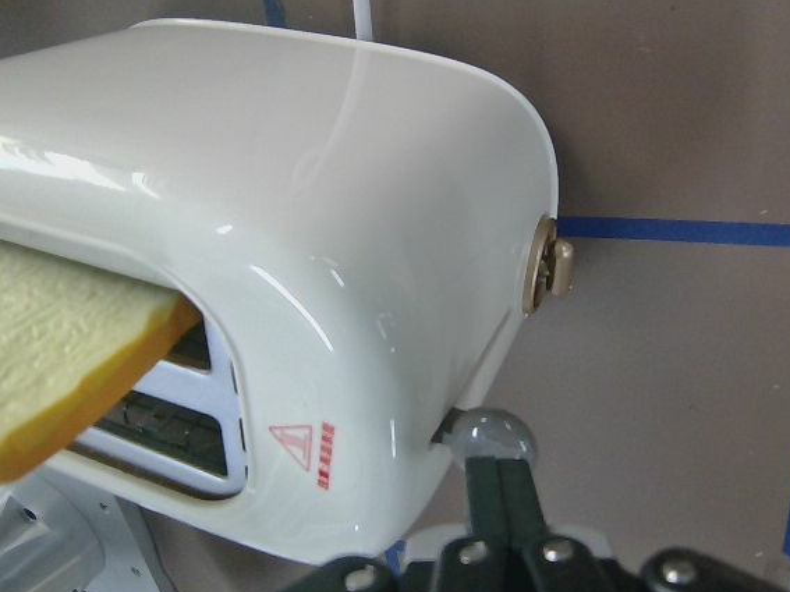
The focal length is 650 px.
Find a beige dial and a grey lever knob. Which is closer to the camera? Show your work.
Beige dial: at (546, 265), depth ~ 24.0 cm
Grey lever knob: at (486, 432), depth ~ 16.8 cm
Depths: 16.8 < 24.0
Closer to the camera: grey lever knob
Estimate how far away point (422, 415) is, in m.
0.167
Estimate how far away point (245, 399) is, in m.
0.167
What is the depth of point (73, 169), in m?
0.164
